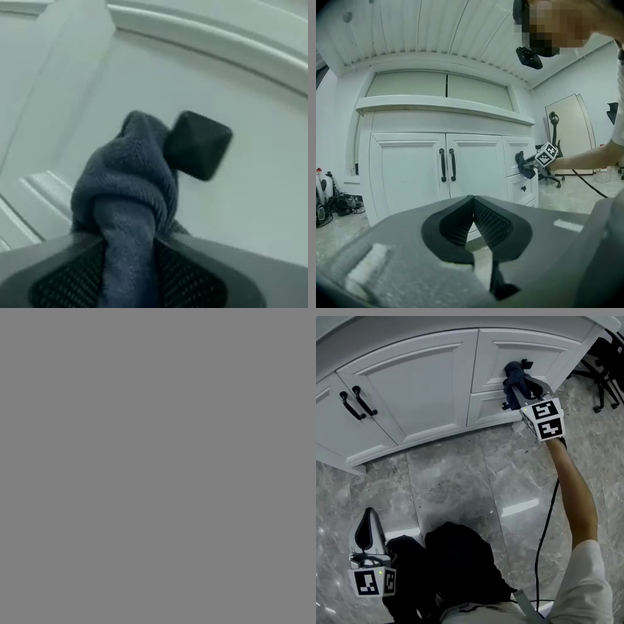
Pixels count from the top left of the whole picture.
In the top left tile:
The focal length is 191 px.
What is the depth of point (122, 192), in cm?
9.8
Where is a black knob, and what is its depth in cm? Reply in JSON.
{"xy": [200, 145], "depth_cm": 8.8}
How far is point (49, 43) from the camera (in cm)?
14.5
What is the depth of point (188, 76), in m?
0.105
